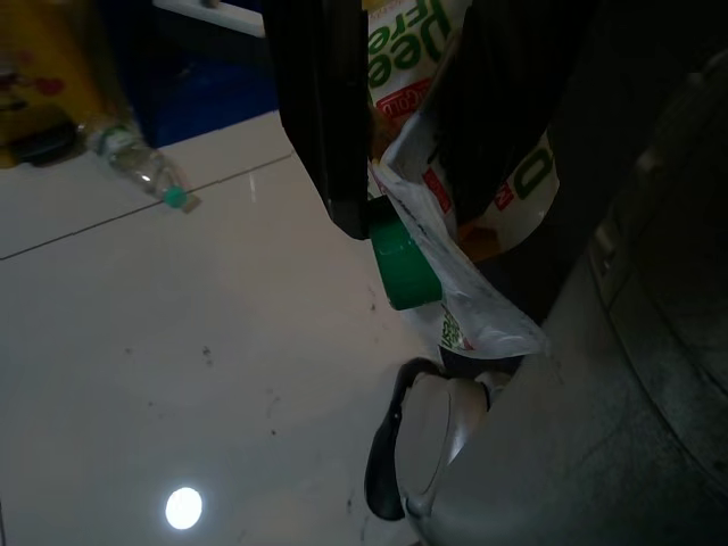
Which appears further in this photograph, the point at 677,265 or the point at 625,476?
the point at 625,476

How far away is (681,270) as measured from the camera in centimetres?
8.9

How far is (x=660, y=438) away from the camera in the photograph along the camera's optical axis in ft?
0.351

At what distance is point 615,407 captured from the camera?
0.121 meters

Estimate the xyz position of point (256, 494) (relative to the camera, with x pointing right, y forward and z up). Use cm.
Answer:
(-13.1, 54.4, -25.9)

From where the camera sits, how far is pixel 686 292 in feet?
0.291

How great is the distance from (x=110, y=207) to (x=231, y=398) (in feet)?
1.134

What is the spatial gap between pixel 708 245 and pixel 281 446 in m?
0.555

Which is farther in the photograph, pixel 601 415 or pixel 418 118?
pixel 601 415

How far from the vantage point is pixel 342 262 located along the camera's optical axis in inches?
25.95

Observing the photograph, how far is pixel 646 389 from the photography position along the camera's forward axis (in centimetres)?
10.7

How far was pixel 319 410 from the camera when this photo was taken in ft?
1.919

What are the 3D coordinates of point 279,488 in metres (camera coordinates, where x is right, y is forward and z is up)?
(-0.104, 0.549, -0.254)

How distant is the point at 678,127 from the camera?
87 millimetres

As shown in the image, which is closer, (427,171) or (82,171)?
(427,171)

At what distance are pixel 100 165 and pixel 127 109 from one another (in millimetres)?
103

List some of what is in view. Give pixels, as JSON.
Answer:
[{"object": "green-capped packet", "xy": [449, 243]}]

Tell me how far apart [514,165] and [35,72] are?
732 millimetres
